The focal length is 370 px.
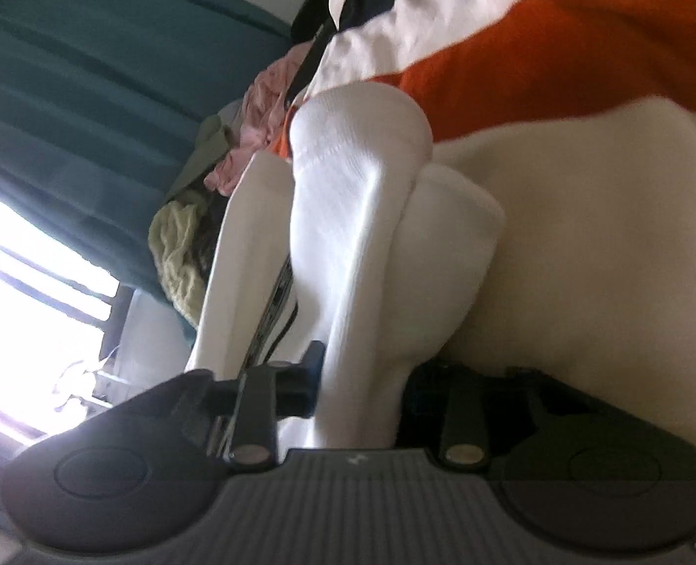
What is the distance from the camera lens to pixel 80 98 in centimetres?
113.6

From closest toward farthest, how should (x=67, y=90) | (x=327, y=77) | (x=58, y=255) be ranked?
1. (x=327, y=77)
2. (x=67, y=90)
3. (x=58, y=255)

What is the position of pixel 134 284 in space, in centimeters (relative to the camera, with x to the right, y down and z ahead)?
(-87.6, 1.7, 133.3)

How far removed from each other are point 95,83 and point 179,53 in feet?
1.351

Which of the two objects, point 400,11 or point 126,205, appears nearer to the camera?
point 400,11

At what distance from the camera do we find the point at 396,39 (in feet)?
0.900

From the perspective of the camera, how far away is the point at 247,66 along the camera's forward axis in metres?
1.408

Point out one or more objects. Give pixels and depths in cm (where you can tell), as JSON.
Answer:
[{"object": "blanket", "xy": [574, 55]}, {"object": "teal curtain", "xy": [81, 79], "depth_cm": 111.7}]

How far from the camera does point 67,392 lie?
3.647 ft

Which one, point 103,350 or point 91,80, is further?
point 103,350

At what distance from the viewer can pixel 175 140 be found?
1.343 metres

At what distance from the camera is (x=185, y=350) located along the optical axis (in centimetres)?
148.3

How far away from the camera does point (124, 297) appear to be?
1.495 metres

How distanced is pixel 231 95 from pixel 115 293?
41.48 inches

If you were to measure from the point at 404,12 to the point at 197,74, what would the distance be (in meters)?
1.443

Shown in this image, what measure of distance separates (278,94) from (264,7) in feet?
2.693

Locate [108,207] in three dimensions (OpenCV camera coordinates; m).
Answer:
(-0.986, -0.295, 1.261)

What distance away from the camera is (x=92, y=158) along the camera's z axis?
120.8 cm
